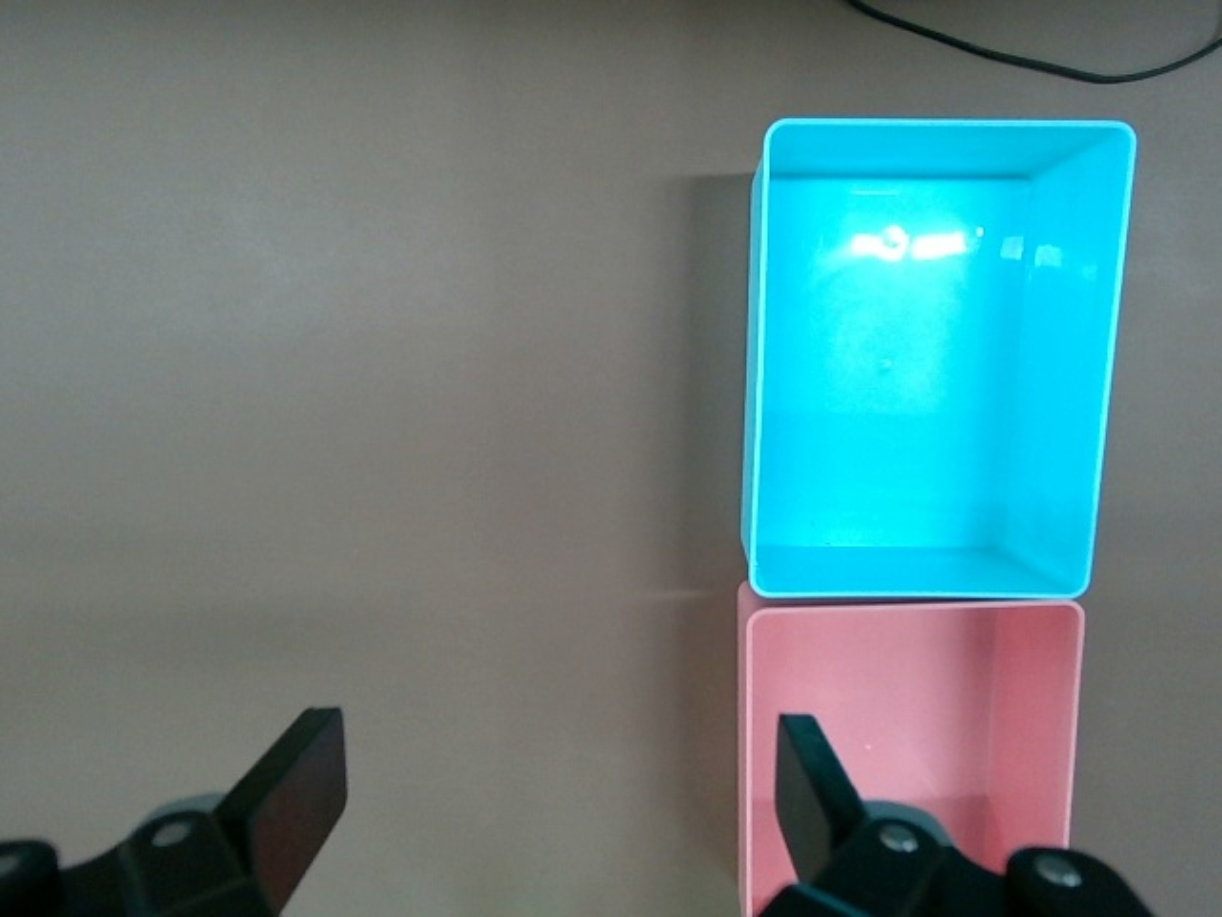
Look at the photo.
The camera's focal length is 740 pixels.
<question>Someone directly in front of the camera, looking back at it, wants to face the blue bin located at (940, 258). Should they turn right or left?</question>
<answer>left</answer>
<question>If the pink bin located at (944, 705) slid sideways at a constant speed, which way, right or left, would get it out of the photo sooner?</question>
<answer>right</answer>
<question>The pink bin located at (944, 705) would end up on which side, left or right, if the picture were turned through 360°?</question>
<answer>right</answer>
